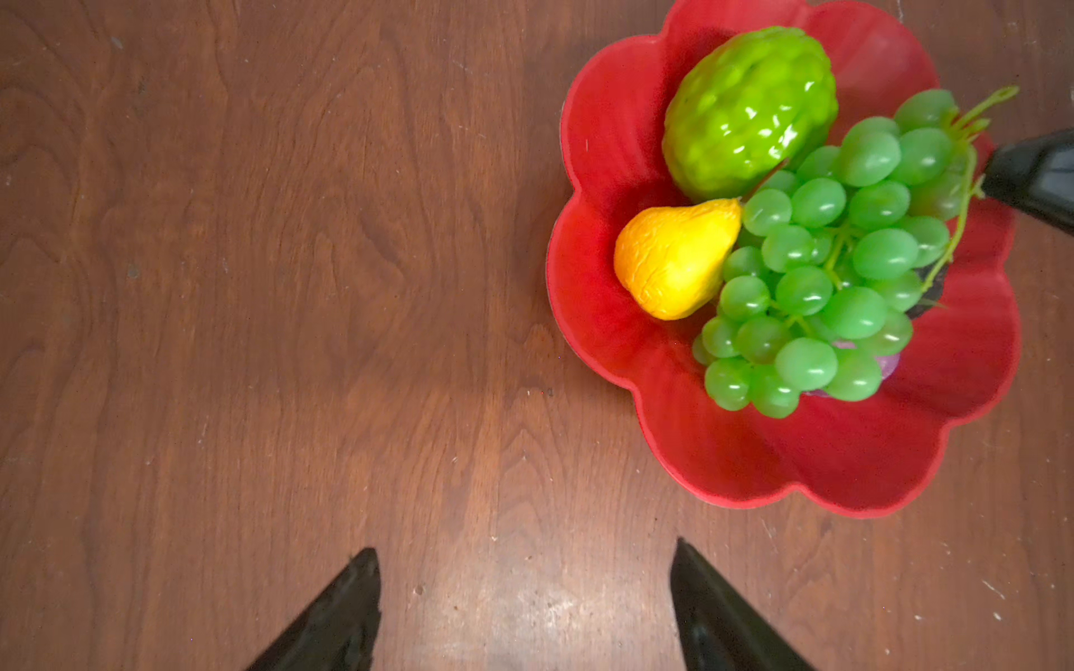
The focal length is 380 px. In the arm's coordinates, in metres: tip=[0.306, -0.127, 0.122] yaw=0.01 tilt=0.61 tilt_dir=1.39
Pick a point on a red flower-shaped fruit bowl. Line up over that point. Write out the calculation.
Red flower-shaped fruit bowl: at (856, 455)
Going straight down, the gripper lands at: (499, 473)
Offset right in the picture ~ 0.175 m
Offset up in the picture ~ 0.009 m
Picture right, in the arm's axes = (cos(yaw), sin(yaw)) = (cos(0.01), sin(0.01)) = (1.000, 0.010)
Picture up, in the arm's axes = (-sin(yaw), cos(yaw)) = (-0.010, 1.000)
Move = offset right * picture right + offset up * picture up = 0.175 * (1.000, 0.010) + 0.009 * (-0.010, 1.000) = (0.175, 0.011) m
Target = tip + move = (0.306, -0.127) + (0.175, 0.011) = (0.481, -0.116) m
Length of the move = sqrt(0.175**2 + 0.011**2) = 0.175 m
Lined up to begin with (within 0.02 m)? 0.175 >= 0.02, so no
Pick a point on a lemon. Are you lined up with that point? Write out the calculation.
Lemon: at (673, 245)
Going straight down, the gripper lands at: (499, 473)
Offset right in the picture ~ 0.076 m
Offset up in the picture ~ 0.102 m
Picture right, in the arm's axes = (cos(yaw), sin(yaw)) = (cos(0.01), sin(0.01)) = (1.000, 0.010)
Picture up, in the arm's axes = (-sin(yaw), cos(yaw)) = (-0.010, 1.000)
Move = offset right * picture right + offset up * picture up = 0.076 * (1.000, 0.010) + 0.102 * (-0.010, 1.000) = (0.075, 0.103) m
Target = tip + move = (0.306, -0.127) + (0.075, 0.103) = (0.381, -0.024) m
Length of the move = sqrt(0.075**2 + 0.103**2) = 0.127 m
Lined up (within 0.02 m)? 0.127 >= 0.02, so no
